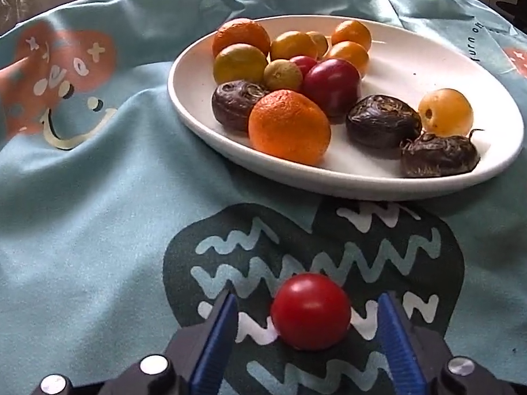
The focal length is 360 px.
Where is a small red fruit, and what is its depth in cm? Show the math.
Pixel: (311, 311)
Edge pixels: (270, 310), (350, 313)
Size in pixels = √((350 - 270)² + (313 - 310)²) = 80 px
Real size ≈ 3.1 cm
Distance = focal length · real size / size in pixels = 360 · 3.1 / 80 = 13.9 cm
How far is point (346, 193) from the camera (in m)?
0.164
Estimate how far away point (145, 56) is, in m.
0.284
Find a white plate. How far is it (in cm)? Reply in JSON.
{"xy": [410, 64], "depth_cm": 31.1}
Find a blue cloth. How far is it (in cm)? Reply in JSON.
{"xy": [48, 225], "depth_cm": 16.0}
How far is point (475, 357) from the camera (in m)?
0.137
